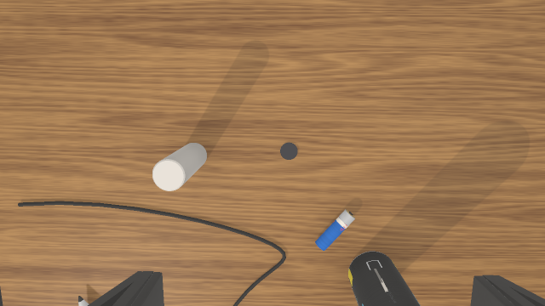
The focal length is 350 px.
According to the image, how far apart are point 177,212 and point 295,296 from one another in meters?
0.168

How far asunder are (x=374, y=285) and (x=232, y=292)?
16.8 centimetres

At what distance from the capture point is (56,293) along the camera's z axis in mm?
416

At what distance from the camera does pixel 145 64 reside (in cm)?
36.4

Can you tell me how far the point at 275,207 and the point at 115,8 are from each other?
0.266 meters

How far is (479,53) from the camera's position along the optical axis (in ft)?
1.160

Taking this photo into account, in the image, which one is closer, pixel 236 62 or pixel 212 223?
pixel 236 62

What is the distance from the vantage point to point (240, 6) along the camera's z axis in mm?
351

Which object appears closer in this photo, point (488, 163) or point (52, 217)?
point (488, 163)

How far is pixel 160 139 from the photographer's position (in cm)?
37.8

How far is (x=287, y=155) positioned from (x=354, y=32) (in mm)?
143

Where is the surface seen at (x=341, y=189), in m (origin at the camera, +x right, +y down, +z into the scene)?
(0.075, 0.040, 0.383)

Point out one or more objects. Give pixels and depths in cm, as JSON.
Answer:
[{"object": "cylinder", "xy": [179, 167], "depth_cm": 29.1}, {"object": "coin", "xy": [289, 150], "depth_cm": 37.5}, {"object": "battery", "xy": [335, 229], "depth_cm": 37.8}]

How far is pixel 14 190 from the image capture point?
0.394 meters

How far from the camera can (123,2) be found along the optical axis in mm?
353

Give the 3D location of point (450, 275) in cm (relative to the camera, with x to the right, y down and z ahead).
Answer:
(20.3, 14.0, 39.9)

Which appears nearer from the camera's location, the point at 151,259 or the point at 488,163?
the point at 488,163

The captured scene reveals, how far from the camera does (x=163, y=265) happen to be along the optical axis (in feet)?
1.332
